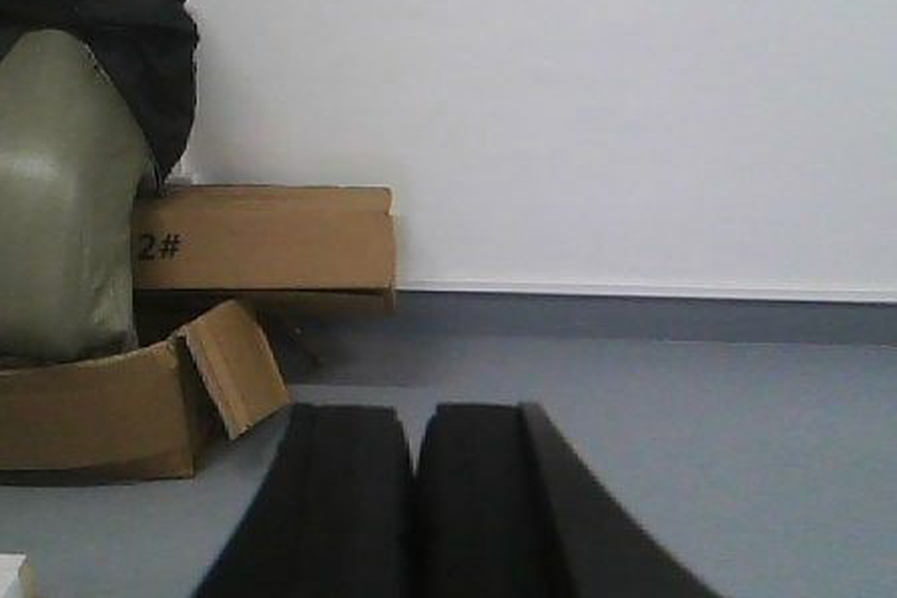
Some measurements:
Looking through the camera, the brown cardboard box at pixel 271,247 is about 69.9 inches away.
